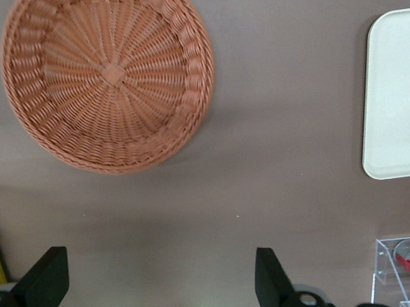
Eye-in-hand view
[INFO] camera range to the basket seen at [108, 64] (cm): 47
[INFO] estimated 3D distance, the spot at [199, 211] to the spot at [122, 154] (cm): 17
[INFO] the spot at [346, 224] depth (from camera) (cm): 59
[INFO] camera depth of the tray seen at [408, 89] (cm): 51
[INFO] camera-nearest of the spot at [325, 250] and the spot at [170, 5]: spot at [170, 5]
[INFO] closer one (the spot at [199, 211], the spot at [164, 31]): spot at [164, 31]
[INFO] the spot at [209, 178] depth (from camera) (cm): 55
